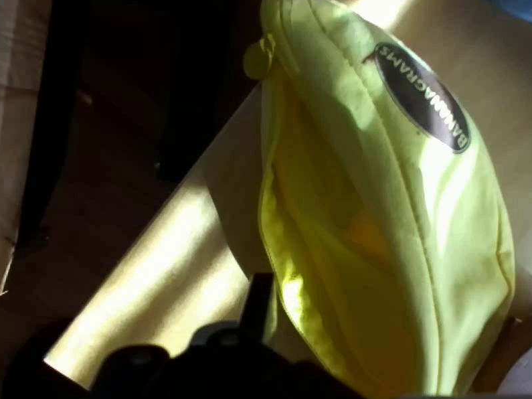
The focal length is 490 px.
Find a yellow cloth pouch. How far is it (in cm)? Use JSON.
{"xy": [384, 219], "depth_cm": 18.6}
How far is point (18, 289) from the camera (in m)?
1.022
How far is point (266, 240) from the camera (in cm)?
21.3
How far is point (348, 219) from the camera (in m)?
0.204
